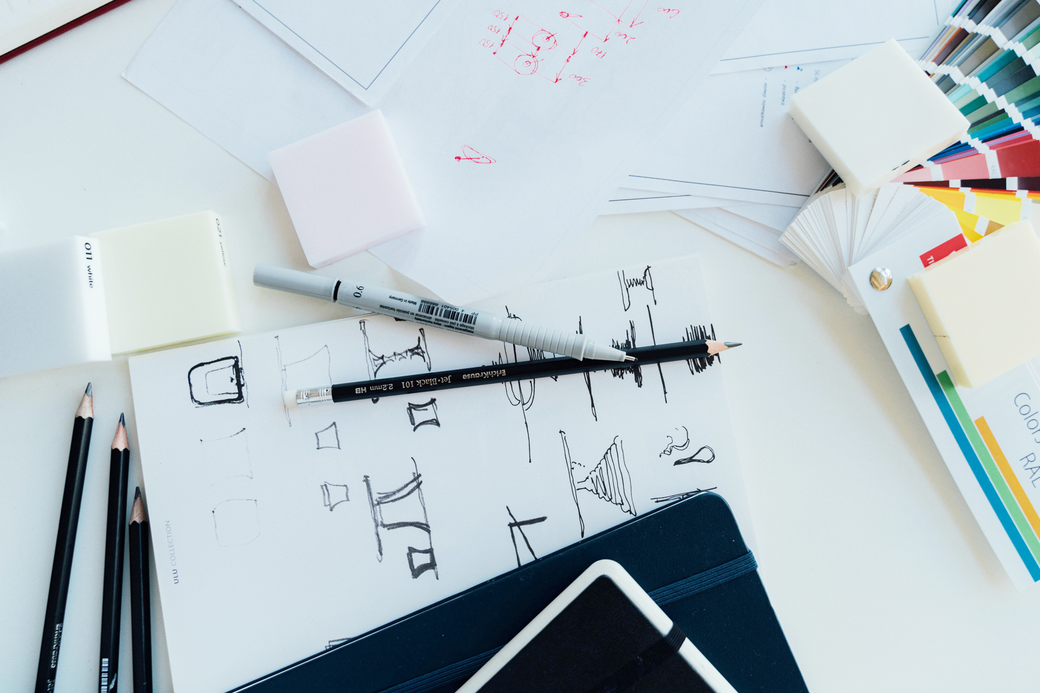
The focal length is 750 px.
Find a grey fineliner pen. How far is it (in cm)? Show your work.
Pixel: (433, 314)
Endpoints: (252, 271), (630, 358)
Span in pixels = sqrt((630 - 252)^2 + (358 - 271)^2) = 388 px
Real span: about 15.1 cm
Depth = focal length * real span / span in pixels = 750 * 15.1 / 388 = 29.2 cm
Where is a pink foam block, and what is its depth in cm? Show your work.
Pixel: (346, 190)
Endpoints: (340, 125), (350, 254)
Span in pixels = sqrt((350 - 340)^2 + (254 - 125)^2) = 129 px
Real span: about 5.1 cm
Depth = focal length * real span / span in pixels = 750 * 5.1 / 129 = 29.7 cm
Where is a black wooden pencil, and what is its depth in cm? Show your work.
Pixel: (505, 374)
Endpoints: (287, 399), (736, 345)
Span in pixels = sqrt((736 - 287)^2 + (399 - 345)^2) = 452 px
Real span: about 17.7 cm
Depth = focal length * real span / span in pixels = 750 * 17.7 / 452 = 29.4 cm
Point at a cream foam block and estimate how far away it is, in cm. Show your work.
Pixel: (875, 117)
Endpoints: (794, 121), (961, 115)
Span in pixels = sqrt((961 - 794)^2 + (121 - 115)^2) = 167 px
Real span: about 6.5 cm
Depth = focal length * real span / span in pixels = 750 * 6.5 / 167 = 29.2 cm
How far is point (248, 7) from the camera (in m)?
0.305
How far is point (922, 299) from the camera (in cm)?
29.8
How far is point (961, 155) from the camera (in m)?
0.306
